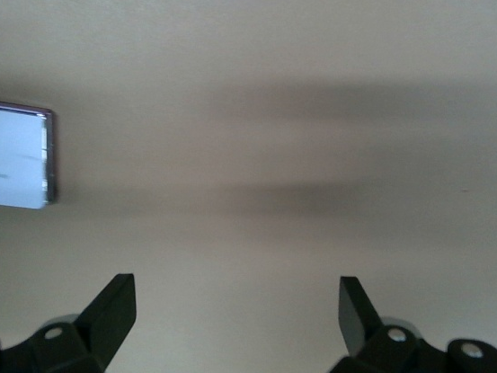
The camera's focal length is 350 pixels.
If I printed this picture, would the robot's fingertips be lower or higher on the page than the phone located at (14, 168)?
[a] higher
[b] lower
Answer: [b]
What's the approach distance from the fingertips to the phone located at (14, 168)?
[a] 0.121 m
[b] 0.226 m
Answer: [a]
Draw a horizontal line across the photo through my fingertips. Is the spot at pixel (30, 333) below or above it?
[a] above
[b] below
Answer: [b]
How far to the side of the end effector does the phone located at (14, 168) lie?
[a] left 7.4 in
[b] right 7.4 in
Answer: [a]
